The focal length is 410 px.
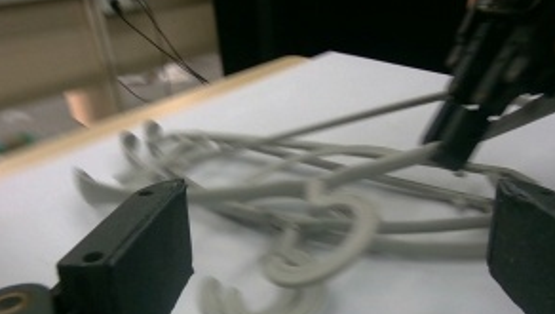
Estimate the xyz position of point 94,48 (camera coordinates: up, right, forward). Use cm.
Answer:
(43.0, -72.6, 171.6)

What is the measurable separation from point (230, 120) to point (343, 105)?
0.15 meters

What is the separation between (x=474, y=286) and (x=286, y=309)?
0.13 m

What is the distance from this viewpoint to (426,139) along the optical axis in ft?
0.86

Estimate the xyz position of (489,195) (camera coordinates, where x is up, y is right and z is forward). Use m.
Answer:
(-0.033, 0.186, 0.346)

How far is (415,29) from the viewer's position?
1.13 meters

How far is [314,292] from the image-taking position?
267 mm

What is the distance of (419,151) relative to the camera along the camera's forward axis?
26.0 centimetres

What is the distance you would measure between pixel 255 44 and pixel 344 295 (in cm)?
146.9

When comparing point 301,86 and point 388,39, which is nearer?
point 301,86

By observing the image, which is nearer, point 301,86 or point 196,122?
point 196,122

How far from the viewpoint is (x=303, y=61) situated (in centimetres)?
76.9

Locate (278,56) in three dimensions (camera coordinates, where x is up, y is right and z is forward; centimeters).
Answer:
(38.1, 0.7, 158.8)

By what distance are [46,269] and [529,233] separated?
0.32m

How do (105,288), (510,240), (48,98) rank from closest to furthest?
(105,288), (510,240), (48,98)

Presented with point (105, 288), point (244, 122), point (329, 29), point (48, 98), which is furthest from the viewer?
point (48, 98)

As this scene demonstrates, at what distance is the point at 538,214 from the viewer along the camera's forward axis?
0.261 feet

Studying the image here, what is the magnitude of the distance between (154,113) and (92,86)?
1.32 meters

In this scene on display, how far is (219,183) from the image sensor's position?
0.39 meters

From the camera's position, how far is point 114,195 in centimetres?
35.7

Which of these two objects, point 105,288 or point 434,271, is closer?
point 105,288

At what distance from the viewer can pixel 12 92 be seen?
159.8 cm

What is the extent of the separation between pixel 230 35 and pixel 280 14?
0.23m
